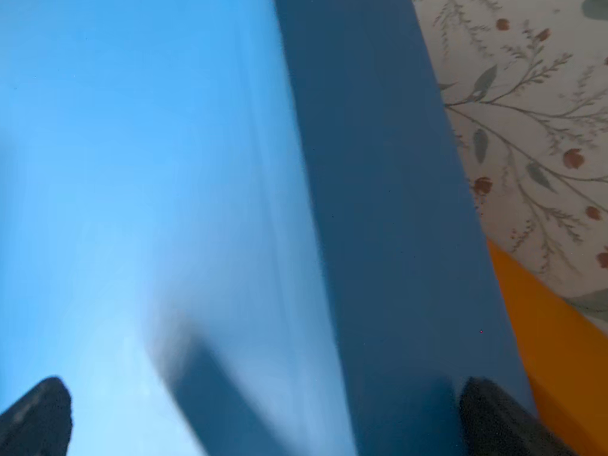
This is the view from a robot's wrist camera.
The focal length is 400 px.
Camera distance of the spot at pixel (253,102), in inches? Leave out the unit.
3.1

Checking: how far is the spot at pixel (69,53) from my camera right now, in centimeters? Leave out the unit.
13.0

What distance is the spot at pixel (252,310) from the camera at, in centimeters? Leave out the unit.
7.9

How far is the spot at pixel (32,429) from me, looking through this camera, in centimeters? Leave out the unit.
7.8

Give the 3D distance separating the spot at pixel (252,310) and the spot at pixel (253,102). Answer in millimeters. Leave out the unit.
38

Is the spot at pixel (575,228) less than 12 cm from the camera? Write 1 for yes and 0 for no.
0

